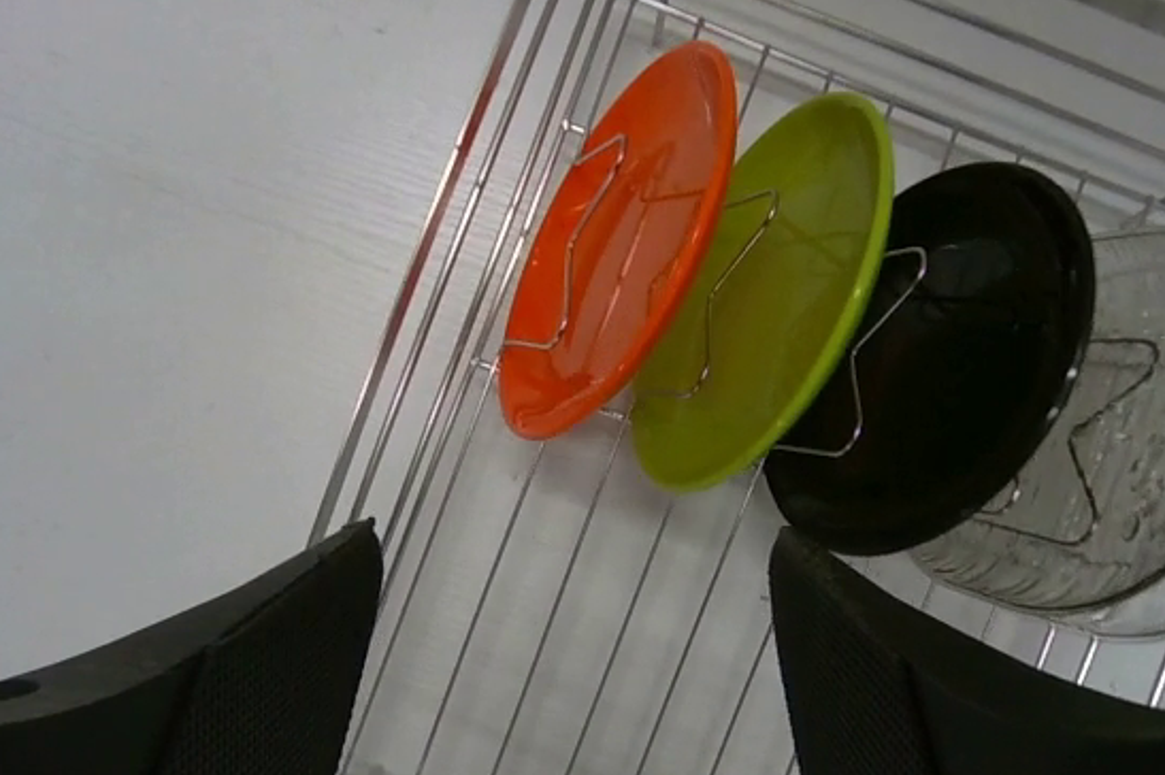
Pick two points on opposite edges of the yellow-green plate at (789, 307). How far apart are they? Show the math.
Real size: about 13.7 cm
Opposite edges: (682, 489), (865, 100)
Size in the image = sqrt((865 - 682)^2 + (489 - 100)^2) = 430 px
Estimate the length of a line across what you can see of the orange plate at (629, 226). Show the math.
Real size: about 14.0 cm
Opposite edges: (525, 435), (717, 50)
Size in the image = sqrt((717 - 525)^2 + (435 - 50)^2) = 430 px
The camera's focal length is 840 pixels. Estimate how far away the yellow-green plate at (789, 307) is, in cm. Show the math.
Distance = focal length * real size / size in the image = 840 * 13.7 / 430 = 26.8 cm
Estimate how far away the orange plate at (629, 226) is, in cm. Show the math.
Distance = focal length * real size / size in the image = 840 * 14.0 / 430 = 27.3 cm
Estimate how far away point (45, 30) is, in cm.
37.6
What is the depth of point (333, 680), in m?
0.12
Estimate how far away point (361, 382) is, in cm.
38.1
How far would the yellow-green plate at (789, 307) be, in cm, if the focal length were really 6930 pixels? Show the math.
Distance = focal length * real size / size in the image = 6930 * 13.7 / 430 = 220.8 cm
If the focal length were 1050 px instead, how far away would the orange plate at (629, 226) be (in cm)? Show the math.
Distance = focal length * real size / size in the image = 1050 * 14.0 / 430 = 34.2 cm
